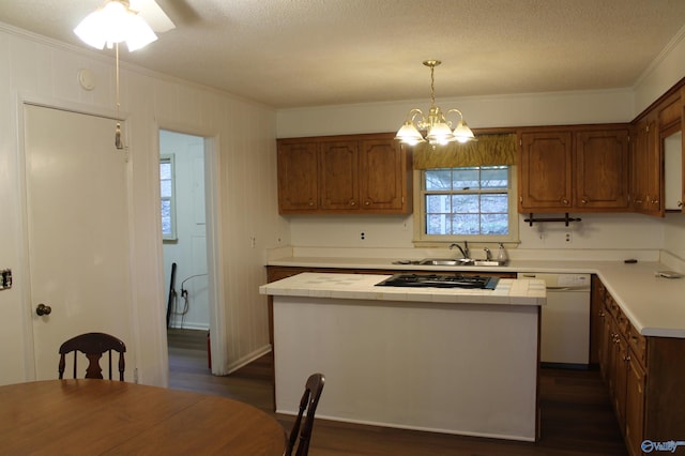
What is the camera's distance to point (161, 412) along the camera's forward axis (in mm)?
2010

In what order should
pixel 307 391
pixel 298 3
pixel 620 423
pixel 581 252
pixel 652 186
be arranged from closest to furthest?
pixel 307 391 → pixel 298 3 → pixel 620 423 → pixel 652 186 → pixel 581 252

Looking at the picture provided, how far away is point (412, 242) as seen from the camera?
18.5ft

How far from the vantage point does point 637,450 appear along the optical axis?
2623 mm

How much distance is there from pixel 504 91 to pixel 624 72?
1006mm

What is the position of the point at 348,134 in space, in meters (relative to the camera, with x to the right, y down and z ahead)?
(0.06, -0.95, 5.60)

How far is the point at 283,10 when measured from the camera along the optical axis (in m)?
2.79

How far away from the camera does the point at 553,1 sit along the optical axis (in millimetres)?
2734

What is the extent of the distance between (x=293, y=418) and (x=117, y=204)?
185 centimetres

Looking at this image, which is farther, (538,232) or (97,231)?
(538,232)

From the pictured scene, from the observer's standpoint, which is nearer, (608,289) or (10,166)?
(10,166)

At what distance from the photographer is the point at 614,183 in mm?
4828

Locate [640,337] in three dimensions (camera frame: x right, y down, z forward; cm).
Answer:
(141, 52, 261)

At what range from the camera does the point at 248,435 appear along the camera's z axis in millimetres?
1806

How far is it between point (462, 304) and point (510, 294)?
11.4 inches

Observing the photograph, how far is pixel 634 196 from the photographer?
4715 millimetres

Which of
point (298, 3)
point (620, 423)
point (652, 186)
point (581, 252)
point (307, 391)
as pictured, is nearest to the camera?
point (307, 391)

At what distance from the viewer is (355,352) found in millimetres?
3609

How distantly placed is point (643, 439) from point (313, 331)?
1.99m

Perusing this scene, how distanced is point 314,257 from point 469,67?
2652 millimetres

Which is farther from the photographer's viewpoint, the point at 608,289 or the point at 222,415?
the point at 608,289

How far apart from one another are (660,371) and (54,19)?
3407 mm

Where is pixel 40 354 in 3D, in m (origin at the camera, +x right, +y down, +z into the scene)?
(-1.71, 0.72, 3.12)
